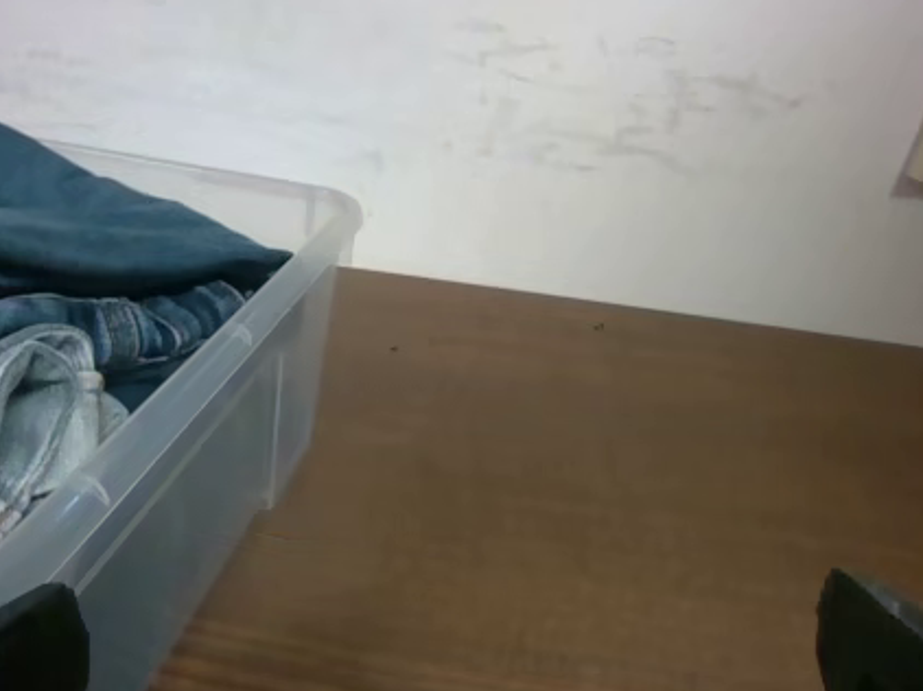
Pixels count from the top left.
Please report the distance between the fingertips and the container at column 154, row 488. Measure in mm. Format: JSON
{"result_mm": 111}
